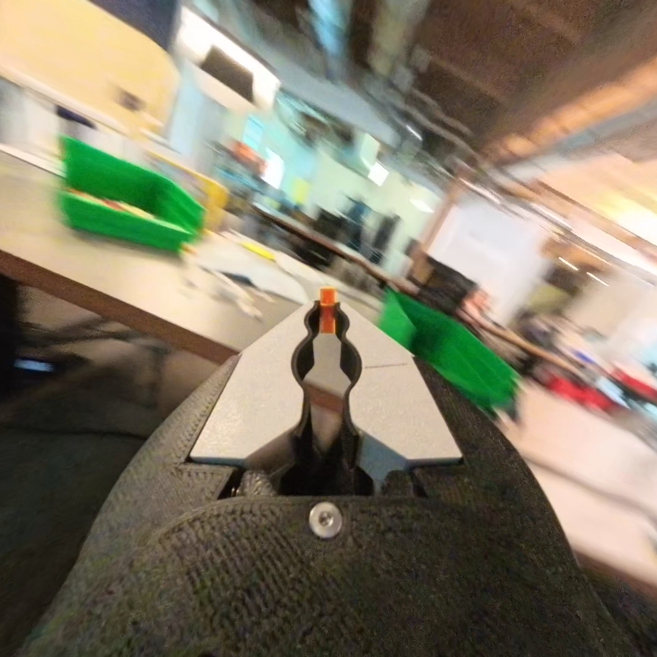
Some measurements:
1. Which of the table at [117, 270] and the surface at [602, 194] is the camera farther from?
the surface at [602, 194]
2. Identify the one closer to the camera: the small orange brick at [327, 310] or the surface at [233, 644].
the surface at [233, 644]
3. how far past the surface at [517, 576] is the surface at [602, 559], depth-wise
36.2 cm
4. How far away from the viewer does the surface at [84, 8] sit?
63.7 cm
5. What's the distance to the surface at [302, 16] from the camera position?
371.8 cm
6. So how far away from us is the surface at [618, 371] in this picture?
358.5 cm
